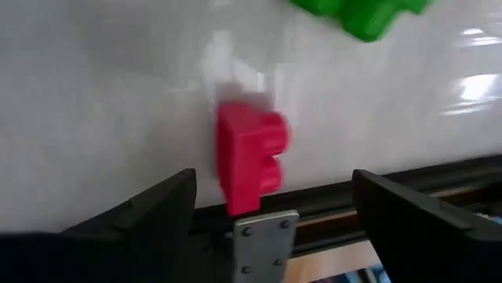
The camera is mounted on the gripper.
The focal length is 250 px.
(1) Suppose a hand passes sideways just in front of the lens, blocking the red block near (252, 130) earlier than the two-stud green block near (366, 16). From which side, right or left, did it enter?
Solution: Left
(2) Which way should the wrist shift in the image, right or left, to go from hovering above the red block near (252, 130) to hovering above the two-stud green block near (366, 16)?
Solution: Right
